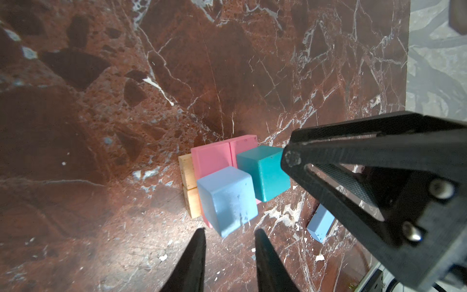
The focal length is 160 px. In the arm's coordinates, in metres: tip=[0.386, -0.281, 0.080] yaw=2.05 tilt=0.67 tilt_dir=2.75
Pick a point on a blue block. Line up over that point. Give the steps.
Blue block: pixel (226, 190)
Going straight down, the gripper lands at: (224, 233)
Error right in the picture ~ 0.001 m
Error up in the picture ~ 0.025 m
Picture right, in the arm's axes = (cos(yaw), sin(yaw)) = (cos(2.05), sin(2.05)) = (-0.461, 0.887)
Picture up, in the arm's axes = (-sin(yaw), cos(yaw)) = (-0.887, -0.461)
Move = error right * picture right + error up * picture up = 0.001 * (-0.461, 0.887) + 0.025 * (-0.887, -0.461) = (-0.023, -0.011) m
Target = tip + move = (0.386, -0.281) + (-0.023, -0.011) = (0.363, -0.292) m
Distance to move = sqrt((-0.023)**2 + (-0.011)**2) = 0.025 m
Lined up to begin with (within 0.02 m)? 0.025 >= 0.02, so no
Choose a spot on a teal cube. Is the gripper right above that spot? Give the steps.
Teal cube: pixel (258, 161)
Going straight down, the gripper lands at: (224, 233)
Error right in the picture ~ 0.026 m
Error up in the picture ~ 0.039 m
Picture right, in the arm's axes = (cos(yaw), sin(yaw)) = (cos(2.05), sin(2.05)) = (-0.461, 0.887)
Picture up, in the arm's axes = (-sin(yaw), cos(yaw)) = (-0.887, -0.461)
Move = error right * picture right + error up * picture up = 0.026 * (-0.461, 0.887) + 0.039 * (-0.887, -0.461) = (-0.047, 0.005) m
Target = tip + move = (0.386, -0.281) + (-0.047, 0.005) = (0.339, -0.276) m
Distance to move = sqrt((-0.047)**2 + 0.005**2) = 0.047 m
Lined up (within 0.02 m)? 0.047 >= 0.02, so no
